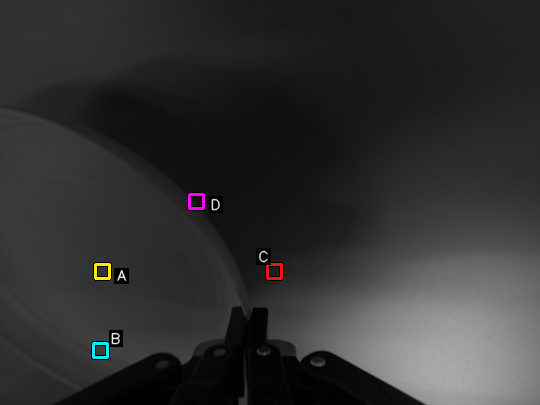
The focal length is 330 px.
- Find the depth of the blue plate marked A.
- roughly 18.9 centimeters
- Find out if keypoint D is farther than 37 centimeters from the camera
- no
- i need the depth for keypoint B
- roughly 20.7 centimeters
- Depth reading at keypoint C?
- roughly 22.6 centimeters
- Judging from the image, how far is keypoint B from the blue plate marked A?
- roughly 5.8 centimeters
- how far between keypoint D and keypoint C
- roughly 7.2 centimeters
